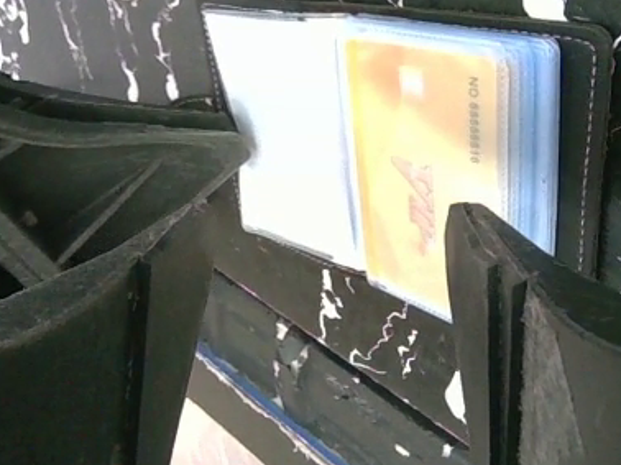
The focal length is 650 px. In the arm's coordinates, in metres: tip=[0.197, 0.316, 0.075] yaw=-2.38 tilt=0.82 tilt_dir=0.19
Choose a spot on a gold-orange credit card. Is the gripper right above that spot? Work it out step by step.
Gold-orange credit card: pixel (426, 109)
Going straight down, the gripper lands at: (449, 141)
Offset right in the image ≈ -0.009 m
Offset up in the image ≈ 0.007 m
Image right, in the arm's axes = (cos(yaw), sin(yaw)) = (cos(-2.38), sin(-2.38)) = (-0.724, -0.690)
Image up, in the arm's axes = (-sin(yaw), cos(yaw)) = (0.690, -0.724)
Move = offset right × image right + offset up × image up = -0.009 × (-0.724, -0.690) + 0.007 × (0.690, -0.724) = (0.011, 0.001) m
Target = tip + move = (0.197, 0.316) + (0.011, 0.001) = (0.208, 0.317) m
Length of the move = √(0.011² + 0.001²) = 0.011 m
Lined up (within 0.02 m)? 0.011 < 0.02, so yes
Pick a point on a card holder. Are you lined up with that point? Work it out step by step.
Card holder: pixel (584, 43)
Going straight down, the gripper lands at: (449, 141)
Offset right in the image ≈ 0.030 m
Offset up in the image ≈ 0.033 m
Image right, in the arm's axes = (cos(yaw), sin(yaw)) = (cos(-2.38), sin(-2.38)) = (-0.724, -0.690)
Image up, in the arm's axes = (-sin(yaw), cos(yaw)) = (0.690, -0.724)
Move = offset right × image right + offset up × image up = 0.030 × (-0.724, -0.690) + 0.033 × (0.690, -0.724) = (0.001, -0.045) m
Target = tip + move = (0.197, 0.316) + (0.001, -0.045) = (0.198, 0.271) m
Length of the move = √(0.001² + (-0.045)²) = 0.045 m
Lined up (within 0.02 m)? 0.045 ≥ 0.02, so no
